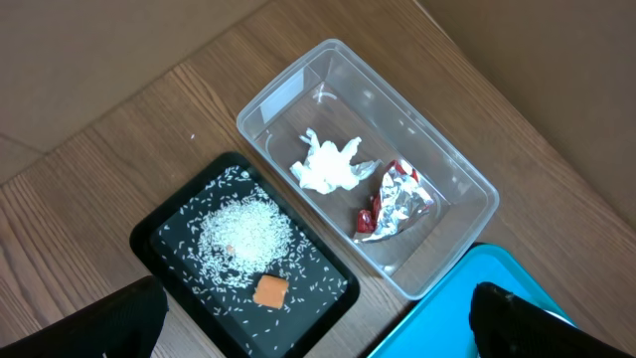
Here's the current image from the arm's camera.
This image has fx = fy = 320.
[INFO] the black tray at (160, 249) approach depth from the fingertips (centimeters): 28.8
[INFO] tool tip to the white napkin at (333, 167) along axis (centimeters): 34.8
[INFO] left or right from the jaws to the orange cube: left
[INFO] approach-axis distance from fingertips to the orange cube (centimeters): 25.1
